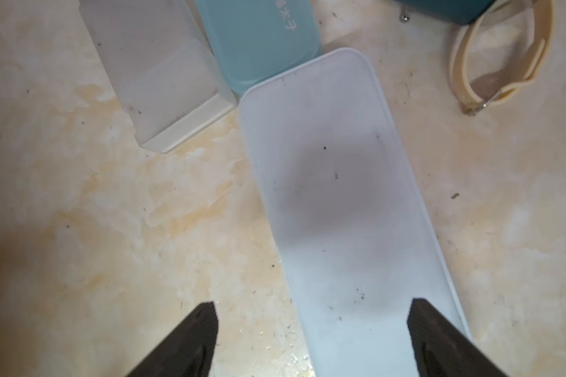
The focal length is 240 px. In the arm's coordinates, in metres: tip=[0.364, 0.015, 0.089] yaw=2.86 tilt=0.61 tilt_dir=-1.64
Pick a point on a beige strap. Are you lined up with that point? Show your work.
Beige strap: at (502, 45)
Going straight down, the gripper lands at: (323, 288)
Error right in the image ≈ 0.114 m
Error up in the image ≈ 0.141 m
Image right, in the arm's axes = (cos(yaw), sin(yaw)) = (cos(2.86), sin(2.86)) = (-0.961, 0.278)
Image up, in the arm's axes = (-sin(yaw), cos(yaw)) = (-0.278, -0.961)
Move = error right · image right + error up · image up = 0.114 · (-0.961, 0.278) + 0.141 · (-0.278, -0.961) = (-0.149, -0.104) m
Target = tip + move = (0.364, 0.015) + (-0.149, -0.104) = (0.215, -0.089) m
Length of the move = √((-0.149)² + (-0.104)²) = 0.182 m
Lined up (within 0.02 m)? 0.182 ≥ 0.02, so no
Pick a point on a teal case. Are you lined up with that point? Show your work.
Teal case: at (257, 26)
Going straight down, the gripper lands at: (323, 288)
Error right in the image ≈ -0.047 m
Error up in the image ≈ 0.162 m
Image right, in the arm's axes = (cos(yaw), sin(yaw)) = (cos(2.86), sin(2.86)) = (-0.961, 0.278)
Image up, in the arm's axes = (-sin(yaw), cos(yaw)) = (-0.278, -0.961)
Move = error right · image right + error up · image up = -0.047 · (-0.961, 0.278) + 0.162 · (-0.278, -0.961) = (0.000, -0.169) m
Target = tip + move = (0.364, 0.015) + (0.000, -0.169) = (0.364, -0.154) m
Length of the move = √(0.000² + (-0.169)²) = 0.169 m
Lined up (within 0.02 m)? 0.169 ≥ 0.02, so no
